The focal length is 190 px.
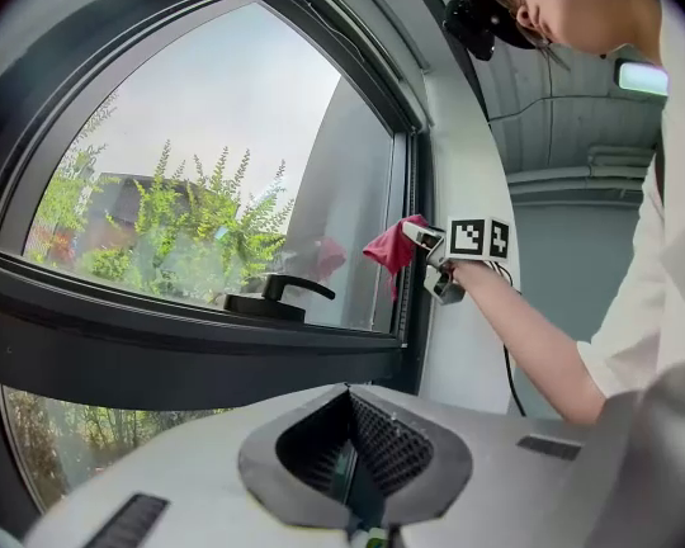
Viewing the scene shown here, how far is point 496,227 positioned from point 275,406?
32.1 centimetres

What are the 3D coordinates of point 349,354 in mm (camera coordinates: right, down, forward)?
(12, 137, 308)

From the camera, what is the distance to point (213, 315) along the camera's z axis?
170 millimetres

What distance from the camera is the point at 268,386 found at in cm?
19.6

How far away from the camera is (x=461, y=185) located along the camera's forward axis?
0.51m

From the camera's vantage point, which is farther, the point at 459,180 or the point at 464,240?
the point at 459,180

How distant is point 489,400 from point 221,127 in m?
0.77

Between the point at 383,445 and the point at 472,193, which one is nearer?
the point at 383,445

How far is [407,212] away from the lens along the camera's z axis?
52.9 centimetres

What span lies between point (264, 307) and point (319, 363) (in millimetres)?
111

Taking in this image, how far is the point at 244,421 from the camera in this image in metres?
0.06

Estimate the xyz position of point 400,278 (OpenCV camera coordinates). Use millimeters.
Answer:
(152, 11, 491)

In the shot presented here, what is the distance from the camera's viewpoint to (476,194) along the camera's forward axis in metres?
0.47

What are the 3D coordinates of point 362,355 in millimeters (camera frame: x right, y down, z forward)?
(36, 152, 335)

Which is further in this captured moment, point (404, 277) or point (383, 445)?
point (404, 277)

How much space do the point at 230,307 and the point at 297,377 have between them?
124 millimetres

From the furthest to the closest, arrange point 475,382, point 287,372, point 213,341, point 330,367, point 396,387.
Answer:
point 396,387 > point 475,382 > point 330,367 > point 287,372 > point 213,341

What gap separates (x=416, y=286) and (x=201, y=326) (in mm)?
473

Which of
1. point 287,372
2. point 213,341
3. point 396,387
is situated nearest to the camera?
point 213,341

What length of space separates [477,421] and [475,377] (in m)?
0.43

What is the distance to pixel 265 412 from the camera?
0.07 m

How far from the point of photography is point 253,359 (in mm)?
185

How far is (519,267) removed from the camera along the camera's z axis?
0.36m
